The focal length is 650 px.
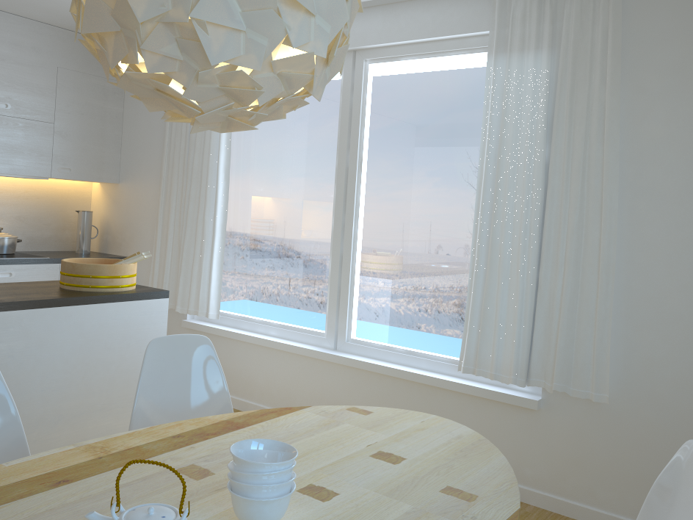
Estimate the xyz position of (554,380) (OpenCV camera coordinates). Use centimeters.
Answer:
(100, 58, 318)

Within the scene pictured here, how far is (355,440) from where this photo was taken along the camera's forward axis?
80.1 inches

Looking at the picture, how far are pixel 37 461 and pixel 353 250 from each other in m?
2.62

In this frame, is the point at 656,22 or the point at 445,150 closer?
the point at 656,22

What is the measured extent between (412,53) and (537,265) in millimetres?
1489

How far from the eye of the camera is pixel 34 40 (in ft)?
15.5

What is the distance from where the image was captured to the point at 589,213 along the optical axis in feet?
10.3

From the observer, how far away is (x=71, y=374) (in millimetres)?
3073

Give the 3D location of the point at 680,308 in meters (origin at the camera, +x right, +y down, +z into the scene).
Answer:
(1.52, 0.22, 2.97)

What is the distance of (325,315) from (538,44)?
211cm

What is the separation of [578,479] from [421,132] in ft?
6.71

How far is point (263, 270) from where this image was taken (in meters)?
4.60

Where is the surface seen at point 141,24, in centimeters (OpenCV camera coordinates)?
(-38, -44, 118)

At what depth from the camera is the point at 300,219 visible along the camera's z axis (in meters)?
4.40

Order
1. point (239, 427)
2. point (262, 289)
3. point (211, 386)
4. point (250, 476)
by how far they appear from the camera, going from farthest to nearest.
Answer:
1. point (262, 289)
2. point (211, 386)
3. point (239, 427)
4. point (250, 476)

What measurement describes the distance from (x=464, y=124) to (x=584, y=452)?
1.83 m

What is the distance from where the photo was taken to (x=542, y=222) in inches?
130

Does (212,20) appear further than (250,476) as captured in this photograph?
No

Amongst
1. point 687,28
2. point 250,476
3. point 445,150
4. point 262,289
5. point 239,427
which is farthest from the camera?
point 262,289

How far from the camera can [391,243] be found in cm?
397

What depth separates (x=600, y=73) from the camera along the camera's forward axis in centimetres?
308

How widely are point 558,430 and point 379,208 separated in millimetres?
1617

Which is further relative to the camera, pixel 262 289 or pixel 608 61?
pixel 262 289
